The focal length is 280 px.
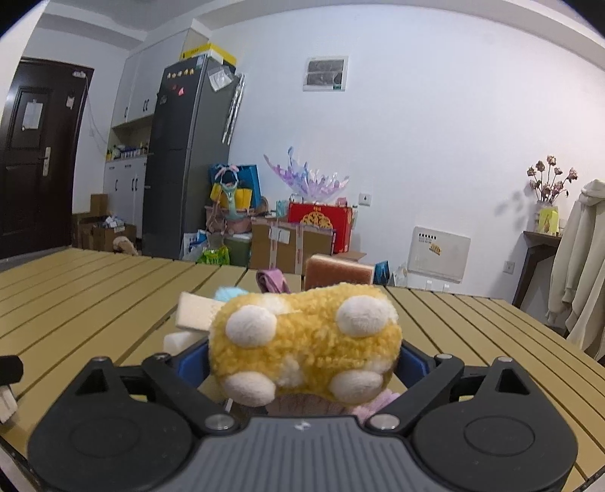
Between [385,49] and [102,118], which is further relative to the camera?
[102,118]

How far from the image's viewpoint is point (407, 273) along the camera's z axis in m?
1.937

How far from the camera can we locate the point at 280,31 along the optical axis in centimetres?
182.3

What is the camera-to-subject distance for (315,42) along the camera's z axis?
1.771 meters

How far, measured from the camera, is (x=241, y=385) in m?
0.094

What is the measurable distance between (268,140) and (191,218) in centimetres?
88.6

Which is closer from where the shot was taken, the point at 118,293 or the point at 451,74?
the point at 118,293

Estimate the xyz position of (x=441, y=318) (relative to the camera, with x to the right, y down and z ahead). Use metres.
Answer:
(0.225, 0.078, 0.412)

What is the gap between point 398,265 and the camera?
196.5cm

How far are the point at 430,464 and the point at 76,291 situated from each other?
0.463 meters

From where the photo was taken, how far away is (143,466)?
34 mm

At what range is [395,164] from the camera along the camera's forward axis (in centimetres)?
183.2

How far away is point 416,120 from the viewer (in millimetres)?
1703

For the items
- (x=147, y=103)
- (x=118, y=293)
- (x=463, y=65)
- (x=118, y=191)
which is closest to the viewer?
(x=118, y=293)

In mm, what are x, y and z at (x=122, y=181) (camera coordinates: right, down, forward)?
(-1860, -914, 2301)

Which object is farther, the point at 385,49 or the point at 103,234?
the point at 103,234

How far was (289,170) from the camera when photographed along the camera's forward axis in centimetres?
198.8

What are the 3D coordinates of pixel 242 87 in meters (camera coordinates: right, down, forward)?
(-0.553, -1.623, 2.037)

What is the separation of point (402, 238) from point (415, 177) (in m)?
0.457

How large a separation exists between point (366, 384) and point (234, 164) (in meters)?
2.409

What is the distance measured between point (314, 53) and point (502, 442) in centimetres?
254.2

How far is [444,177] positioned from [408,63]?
0.961 meters

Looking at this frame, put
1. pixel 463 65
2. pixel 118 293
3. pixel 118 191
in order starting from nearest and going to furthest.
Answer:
pixel 118 293 < pixel 463 65 < pixel 118 191
